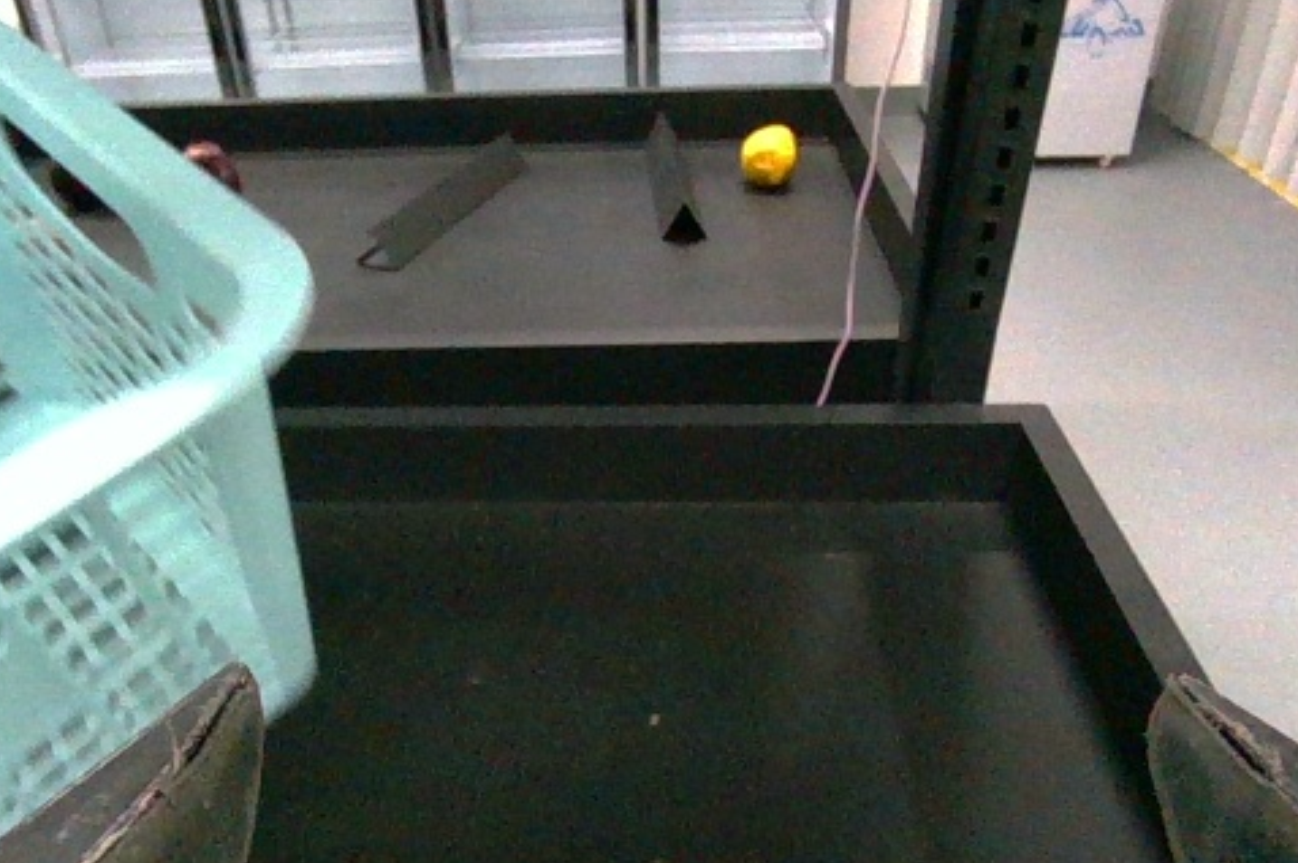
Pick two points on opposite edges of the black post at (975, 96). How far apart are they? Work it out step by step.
True size ≈ 7.3 cm
Endpoints: (929, 86), (1040, 110)
Size in pixels = sqrt((1040 - 929)^2 + (110 - 86)^2) = 114 px
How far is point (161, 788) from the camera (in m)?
0.08
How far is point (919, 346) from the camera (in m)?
0.79
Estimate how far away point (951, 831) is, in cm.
56.4
